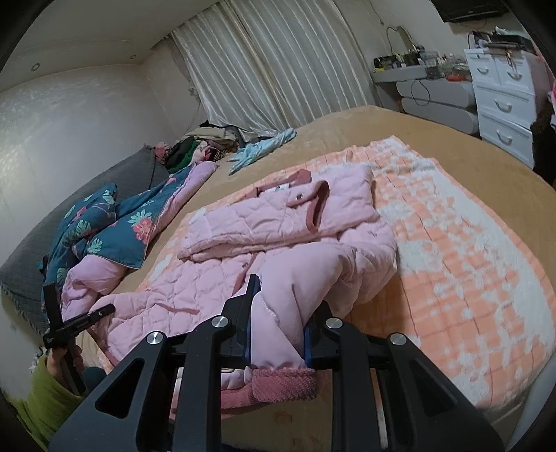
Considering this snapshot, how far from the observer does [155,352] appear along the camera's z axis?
0.06m

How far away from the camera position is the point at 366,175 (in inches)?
16.86

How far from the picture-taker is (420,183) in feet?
1.30

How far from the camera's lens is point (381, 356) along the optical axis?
62mm

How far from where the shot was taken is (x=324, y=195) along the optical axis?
0.43 m

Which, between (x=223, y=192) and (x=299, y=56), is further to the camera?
(x=299, y=56)

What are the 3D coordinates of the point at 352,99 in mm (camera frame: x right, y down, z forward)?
(1003, -1704, 2318)

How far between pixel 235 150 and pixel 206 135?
44.8 cm

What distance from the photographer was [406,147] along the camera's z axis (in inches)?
21.35

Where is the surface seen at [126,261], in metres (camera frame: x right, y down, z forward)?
(-0.674, 0.150, 0.780)

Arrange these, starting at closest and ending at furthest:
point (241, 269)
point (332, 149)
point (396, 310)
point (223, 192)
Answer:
point (396, 310)
point (241, 269)
point (332, 149)
point (223, 192)

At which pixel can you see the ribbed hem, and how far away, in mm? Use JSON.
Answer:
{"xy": [281, 384], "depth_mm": 64}

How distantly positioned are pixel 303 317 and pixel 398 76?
2.48 m

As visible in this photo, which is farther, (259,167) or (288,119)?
(288,119)

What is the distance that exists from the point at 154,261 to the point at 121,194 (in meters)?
1.29

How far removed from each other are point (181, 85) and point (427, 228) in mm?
3434

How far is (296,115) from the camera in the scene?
256.4cm

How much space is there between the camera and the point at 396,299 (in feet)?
0.79
